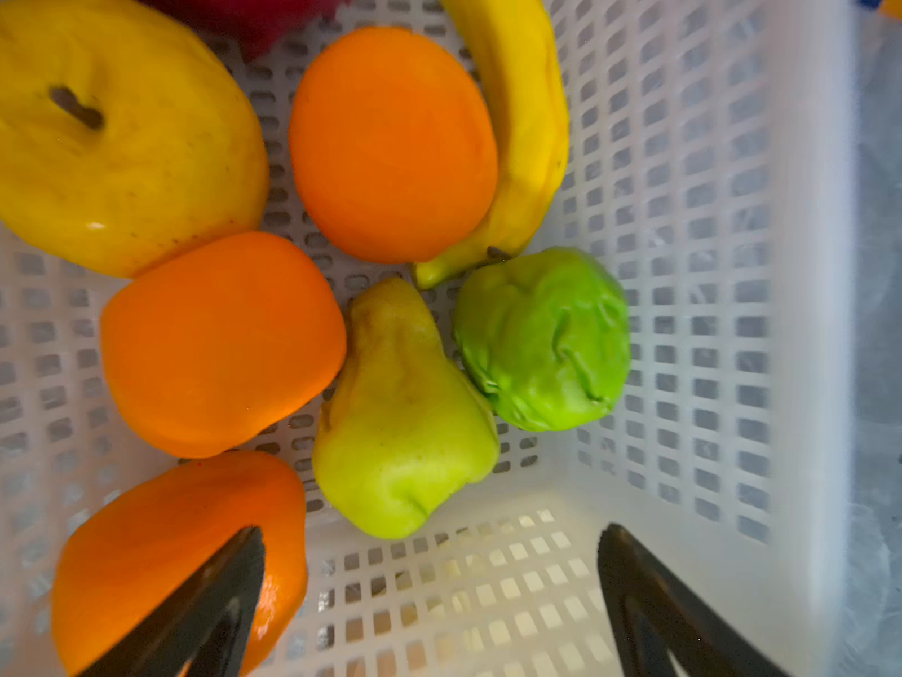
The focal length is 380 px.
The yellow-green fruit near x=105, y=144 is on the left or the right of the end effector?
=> Compared with the jaws, the yellow-green fruit near x=105, y=144 is off to the left.
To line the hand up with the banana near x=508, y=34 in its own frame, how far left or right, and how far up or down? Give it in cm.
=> The alignment correction needed for the banana near x=508, y=34 in gripper coordinates is 2.9 centimetres to the right and 11.9 centimetres up.
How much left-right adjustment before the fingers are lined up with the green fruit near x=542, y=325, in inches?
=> I need to move sideways to line up with the green fruit near x=542, y=325, and the move is 1.4 inches to the right.
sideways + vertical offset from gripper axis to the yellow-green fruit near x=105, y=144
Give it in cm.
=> The sideways and vertical offset from the gripper's axis to the yellow-green fruit near x=105, y=144 is 8.4 centimetres to the left and 8.4 centimetres up.
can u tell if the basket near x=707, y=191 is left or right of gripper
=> To grasp the basket near x=707, y=191, the jaws have to slide right.
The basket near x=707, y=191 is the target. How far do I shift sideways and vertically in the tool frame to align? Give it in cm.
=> Aligning the claw with the basket near x=707, y=191 in the gripper's own frame takes 9.1 centimetres to the right and 7.0 centimetres up.
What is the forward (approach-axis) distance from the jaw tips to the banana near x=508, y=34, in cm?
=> The remaining forward travel before the fingers are even with the banana near x=508, y=34 is 12.2 centimetres.
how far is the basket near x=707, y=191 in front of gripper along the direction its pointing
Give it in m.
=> In the gripper's forward direction, the gap from the tips to the basket near x=707, y=191 measures 0.071 metres.
